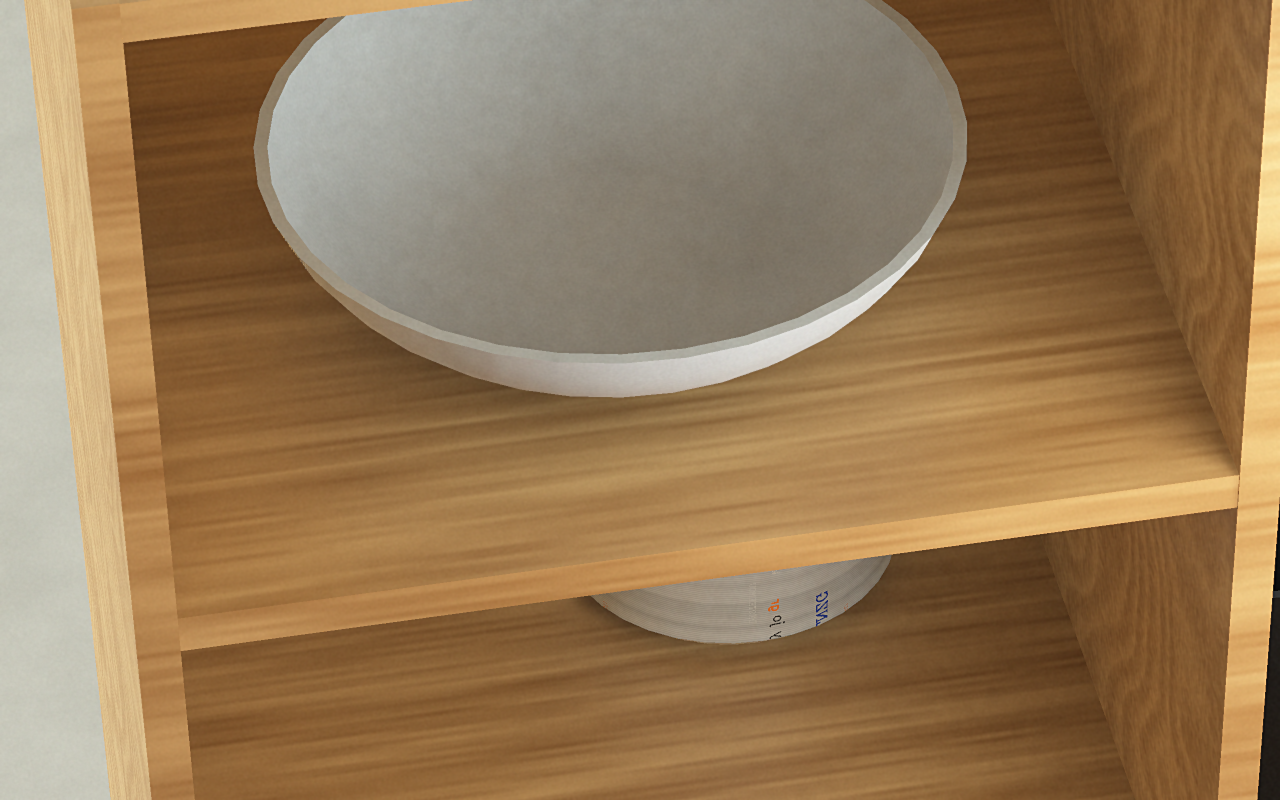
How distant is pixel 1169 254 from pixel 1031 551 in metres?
0.193

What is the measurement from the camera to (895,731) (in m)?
1.358

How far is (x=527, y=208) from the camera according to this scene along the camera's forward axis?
4.122 feet

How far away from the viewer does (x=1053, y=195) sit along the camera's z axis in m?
1.263

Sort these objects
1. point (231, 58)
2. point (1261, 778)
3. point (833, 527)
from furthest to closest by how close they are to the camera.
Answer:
point (1261, 778)
point (231, 58)
point (833, 527)

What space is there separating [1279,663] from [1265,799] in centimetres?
6.5

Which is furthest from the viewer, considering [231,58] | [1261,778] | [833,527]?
[1261,778]

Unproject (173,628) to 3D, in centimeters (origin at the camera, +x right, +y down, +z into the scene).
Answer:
(-9.6, 4.7, 116.2)

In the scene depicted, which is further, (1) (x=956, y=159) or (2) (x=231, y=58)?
(2) (x=231, y=58)

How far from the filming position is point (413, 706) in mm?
1367

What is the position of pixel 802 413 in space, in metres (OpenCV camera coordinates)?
(0.035, 0.003, 1.207)

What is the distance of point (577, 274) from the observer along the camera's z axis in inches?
48.75

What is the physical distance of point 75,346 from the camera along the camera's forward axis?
1.304 metres

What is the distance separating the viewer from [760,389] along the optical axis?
1214 mm

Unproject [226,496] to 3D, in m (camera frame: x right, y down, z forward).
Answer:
(-0.087, 0.020, 1.190)

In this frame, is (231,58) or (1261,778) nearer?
(231,58)

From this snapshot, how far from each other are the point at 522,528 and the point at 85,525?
260mm

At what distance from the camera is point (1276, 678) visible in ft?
5.694

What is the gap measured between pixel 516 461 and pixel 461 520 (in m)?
0.022

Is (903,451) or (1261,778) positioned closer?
(903,451)

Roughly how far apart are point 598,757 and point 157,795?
0.610 ft

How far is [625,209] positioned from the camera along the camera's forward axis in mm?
1256

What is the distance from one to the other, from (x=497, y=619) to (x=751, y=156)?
17.5cm
